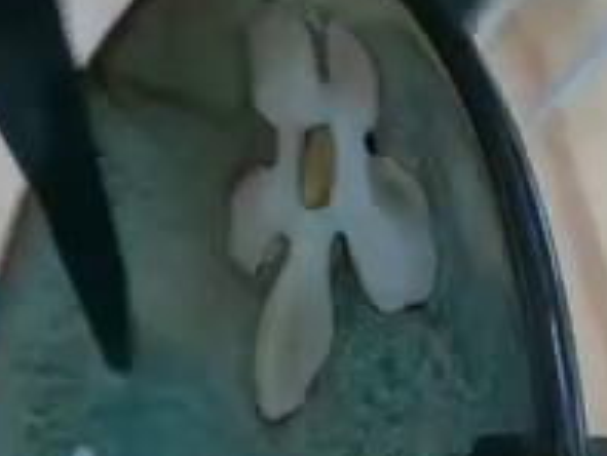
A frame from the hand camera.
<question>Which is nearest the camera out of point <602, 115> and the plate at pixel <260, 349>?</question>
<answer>plate at pixel <260, 349></answer>
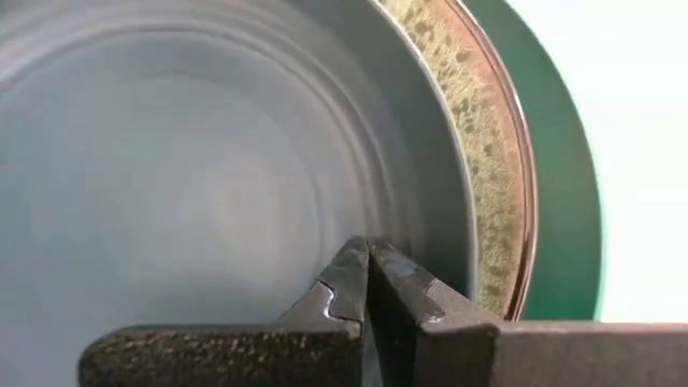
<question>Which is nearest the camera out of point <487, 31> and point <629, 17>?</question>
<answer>point <487, 31></answer>
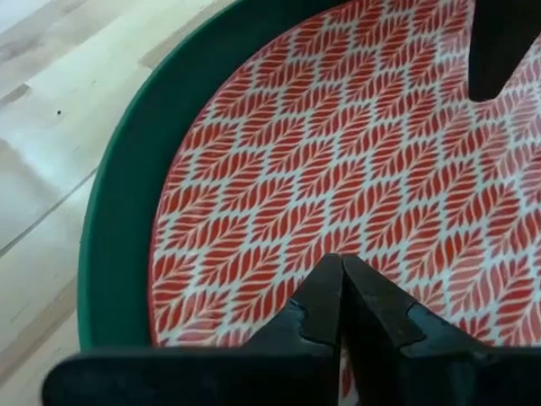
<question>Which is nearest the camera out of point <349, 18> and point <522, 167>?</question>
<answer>point <522, 167></answer>
